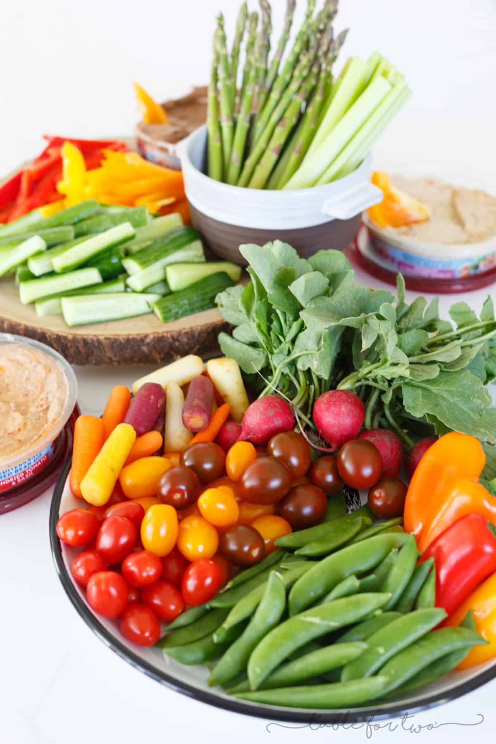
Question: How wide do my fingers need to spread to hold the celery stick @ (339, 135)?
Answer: about 1.3 cm

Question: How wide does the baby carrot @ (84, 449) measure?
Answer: about 1.5 cm

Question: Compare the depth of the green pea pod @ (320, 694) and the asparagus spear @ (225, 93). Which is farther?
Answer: the asparagus spear

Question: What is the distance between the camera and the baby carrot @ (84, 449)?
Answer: about 59.3 cm

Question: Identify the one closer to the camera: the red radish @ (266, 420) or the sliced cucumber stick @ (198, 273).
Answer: the red radish

